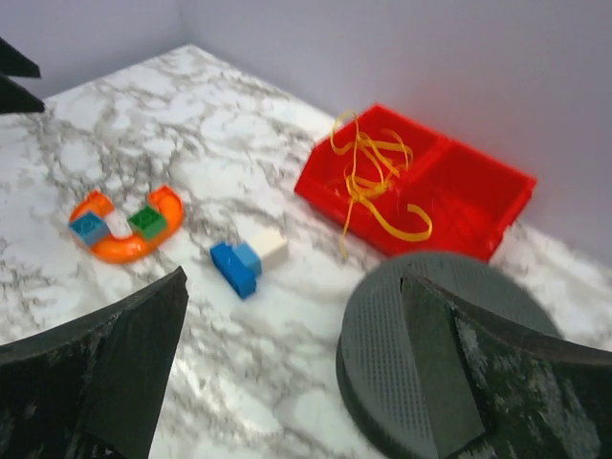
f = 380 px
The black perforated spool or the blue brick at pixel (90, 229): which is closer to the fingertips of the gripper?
the black perforated spool
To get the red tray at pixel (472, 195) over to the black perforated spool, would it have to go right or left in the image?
left
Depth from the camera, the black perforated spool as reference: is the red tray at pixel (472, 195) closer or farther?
farther
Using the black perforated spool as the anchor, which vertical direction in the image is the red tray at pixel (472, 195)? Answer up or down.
up
